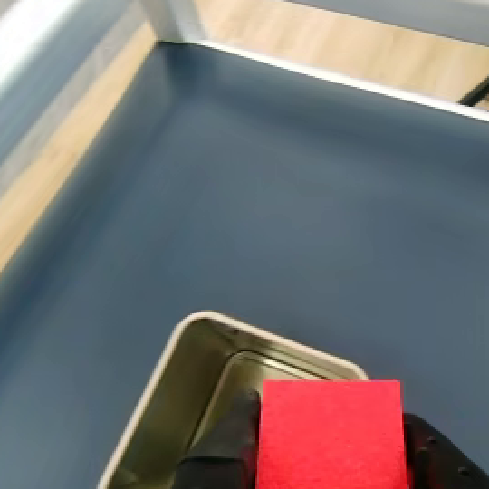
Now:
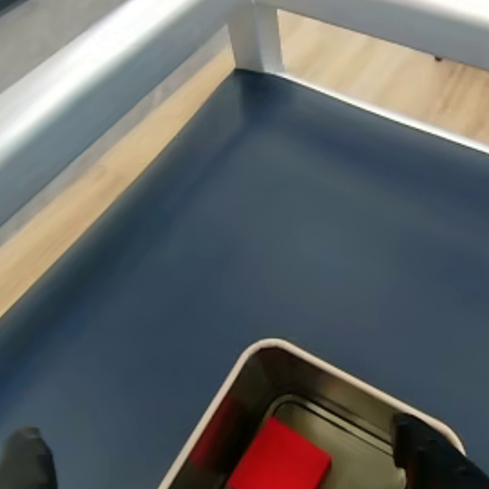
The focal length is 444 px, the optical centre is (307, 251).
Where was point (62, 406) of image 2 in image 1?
[40, 392]
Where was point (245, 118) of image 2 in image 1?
[174, 93]
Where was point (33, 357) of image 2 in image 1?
[4, 352]
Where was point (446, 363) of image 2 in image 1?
[382, 304]
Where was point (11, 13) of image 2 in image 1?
out of view
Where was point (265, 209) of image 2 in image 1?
[203, 183]
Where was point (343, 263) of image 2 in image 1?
[282, 226]
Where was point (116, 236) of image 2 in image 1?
[64, 228]
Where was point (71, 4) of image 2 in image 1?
out of view
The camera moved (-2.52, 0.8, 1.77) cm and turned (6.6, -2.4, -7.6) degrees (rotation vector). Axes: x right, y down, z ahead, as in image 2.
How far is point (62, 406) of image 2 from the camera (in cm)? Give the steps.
Same point in image 1: (40, 392)
Lens distortion: small
Without the rotation = (40, 392) rotated by (-6.6, 2.4, 7.6) degrees = (35, 409)
Shift in x = 35 − 62 = -27 px
Pixels from centre = 35 − 307 = -272 px
Depth = (focal length × move right − pixels from centre × move ahead) / shift = (444 × (-2.52) − (-272) × 1.77) / (-27) = (-1118.88 − (-481.44)) / (-27) = -637.44 / (-27) = 23.6 cm
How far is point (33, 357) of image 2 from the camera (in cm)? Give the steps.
Same point in image 1: (4, 352)
Lens distortion: small
Without the rotation = (4, 352) rotated by (-6.6, 2.4, 7.6) degrees = (9, 363)
Shift in x = 9 − 33 = -24 px
Pixels from centre = 9 − 307 = -298 px
Depth = (focal length × move right − pixels from centre × move ahead) / shift = (444 × (-2.52) − (-298) × 1.77) / (-24) = (-1118.88 − (-527.46)) / (-24) = -591.42 / (-24) = 24.6 cm
